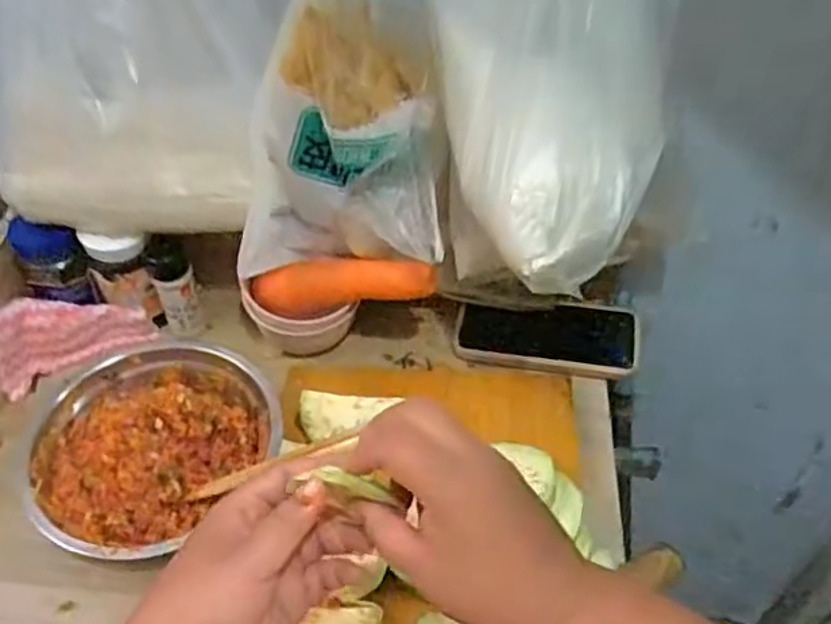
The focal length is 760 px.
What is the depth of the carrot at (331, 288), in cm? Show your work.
Edge pixels: (252, 299), (433, 267)
True span ≈ 16.3 cm
Span in pixels = sqrt((433 - 252)^2 + (299 - 267)^2) = 184 px
Depth = focal length * true span / span in pixels = 760 * 16.3 / 184 = 67.3 cm
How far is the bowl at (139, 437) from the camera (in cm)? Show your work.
Edge pixels: (30, 448), (281, 448)
True span ≈ 21.3 cm
Span in pixels = 281 - 30 = 251 px
Depth = focal length * true span / span in pixels = 760 * 21.3 / 251 = 64.5 cm
